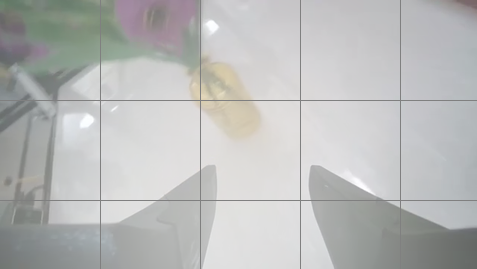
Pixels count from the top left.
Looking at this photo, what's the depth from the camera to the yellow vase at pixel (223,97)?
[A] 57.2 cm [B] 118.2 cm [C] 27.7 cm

C

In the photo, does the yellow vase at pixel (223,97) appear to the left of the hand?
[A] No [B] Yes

B

